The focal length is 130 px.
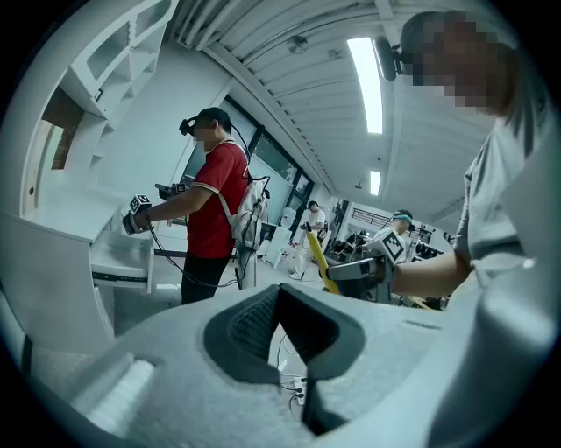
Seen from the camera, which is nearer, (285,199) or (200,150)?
(200,150)

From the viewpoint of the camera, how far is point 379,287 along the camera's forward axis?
0.22m

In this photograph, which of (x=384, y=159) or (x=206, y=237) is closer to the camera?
(x=206, y=237)

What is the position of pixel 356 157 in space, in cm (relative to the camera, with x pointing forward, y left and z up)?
(247.2, -165.1, 143.2)

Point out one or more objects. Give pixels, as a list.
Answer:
- power strip [302,386]

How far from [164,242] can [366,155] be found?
3.80 m

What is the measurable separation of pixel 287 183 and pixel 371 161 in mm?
2028

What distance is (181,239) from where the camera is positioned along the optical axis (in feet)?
5.44

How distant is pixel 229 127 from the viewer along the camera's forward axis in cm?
59.0

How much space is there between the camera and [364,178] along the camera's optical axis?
121.68 inches

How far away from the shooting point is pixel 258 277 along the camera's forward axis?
2095mm

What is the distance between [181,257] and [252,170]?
76.29 inches

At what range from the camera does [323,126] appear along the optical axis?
2011 mm

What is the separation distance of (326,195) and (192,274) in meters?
4.39

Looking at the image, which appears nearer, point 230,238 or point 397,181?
point 230,238

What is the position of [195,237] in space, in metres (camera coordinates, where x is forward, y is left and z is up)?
(0.579, 0.410, -0.068)

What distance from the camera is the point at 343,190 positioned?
4.21 m

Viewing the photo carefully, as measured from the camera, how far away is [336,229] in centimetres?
441.9
